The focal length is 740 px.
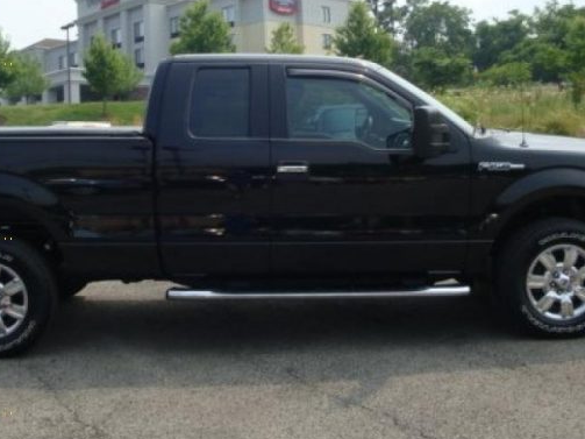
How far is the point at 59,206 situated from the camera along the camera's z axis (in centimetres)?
483

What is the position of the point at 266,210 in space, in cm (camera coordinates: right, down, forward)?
(-17, -6, 496)

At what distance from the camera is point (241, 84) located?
16.7 ft

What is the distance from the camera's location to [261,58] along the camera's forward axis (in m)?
5.12

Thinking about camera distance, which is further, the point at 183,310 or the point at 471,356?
the point at 183,310

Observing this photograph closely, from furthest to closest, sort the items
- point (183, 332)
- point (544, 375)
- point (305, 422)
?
point (183, 332) → point (544, 375) → point (305, 422)

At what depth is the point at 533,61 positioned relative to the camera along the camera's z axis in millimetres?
70275

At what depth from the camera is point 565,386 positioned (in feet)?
14.6

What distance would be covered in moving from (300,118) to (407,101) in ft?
2.49

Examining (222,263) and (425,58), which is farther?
(425,58)

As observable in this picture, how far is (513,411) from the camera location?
407cm

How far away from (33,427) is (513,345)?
3.19 m

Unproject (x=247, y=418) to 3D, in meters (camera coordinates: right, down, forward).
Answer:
(-0.24, 1.05, 3.95)

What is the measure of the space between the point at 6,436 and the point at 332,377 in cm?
190

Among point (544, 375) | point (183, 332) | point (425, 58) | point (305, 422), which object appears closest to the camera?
point (305, 422)

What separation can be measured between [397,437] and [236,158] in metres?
2.08

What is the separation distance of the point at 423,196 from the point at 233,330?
69.4 inches

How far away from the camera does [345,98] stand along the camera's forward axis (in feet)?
16.8

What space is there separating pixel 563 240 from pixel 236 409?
102 inches

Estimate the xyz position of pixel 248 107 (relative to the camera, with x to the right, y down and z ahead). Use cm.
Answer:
(-30, -77, 504)

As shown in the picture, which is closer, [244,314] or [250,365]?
[250,365]

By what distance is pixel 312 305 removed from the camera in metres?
6.41

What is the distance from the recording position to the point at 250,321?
5.87 meters
